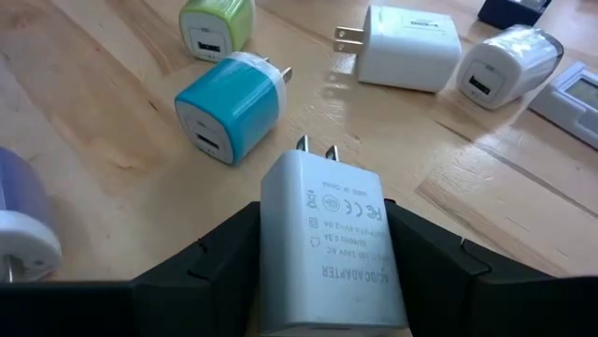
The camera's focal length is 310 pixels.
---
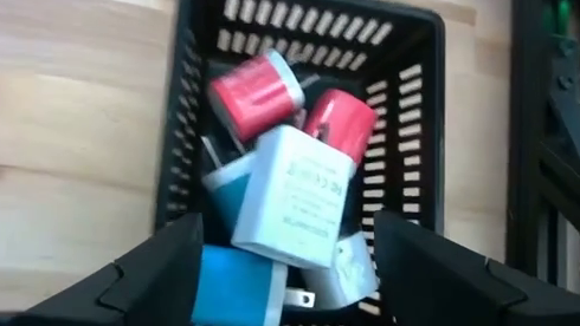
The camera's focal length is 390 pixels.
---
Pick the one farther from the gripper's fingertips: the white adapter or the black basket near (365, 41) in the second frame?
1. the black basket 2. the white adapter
1. the black basket
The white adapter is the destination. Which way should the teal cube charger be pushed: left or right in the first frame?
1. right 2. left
1. right
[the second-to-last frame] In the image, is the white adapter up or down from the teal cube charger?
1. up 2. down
2. down
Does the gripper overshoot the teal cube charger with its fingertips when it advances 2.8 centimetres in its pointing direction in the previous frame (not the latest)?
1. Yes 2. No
1. Yes
